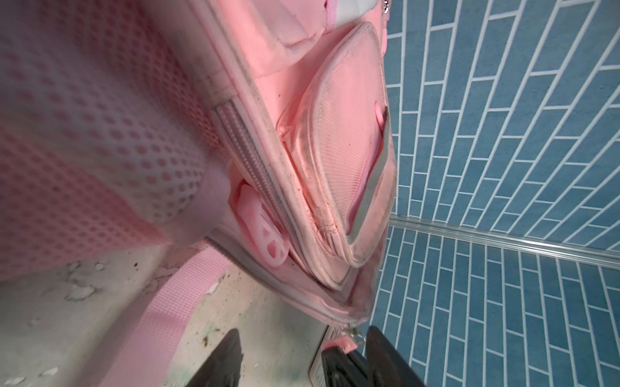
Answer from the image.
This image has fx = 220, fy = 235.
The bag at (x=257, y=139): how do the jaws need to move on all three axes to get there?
0.016 meters to the left, 0.073 meters up and 0.024 meters forward.
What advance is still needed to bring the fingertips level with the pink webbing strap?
Roughly 0.029 meters.
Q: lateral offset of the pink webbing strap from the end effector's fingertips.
0.084 meters to the left.
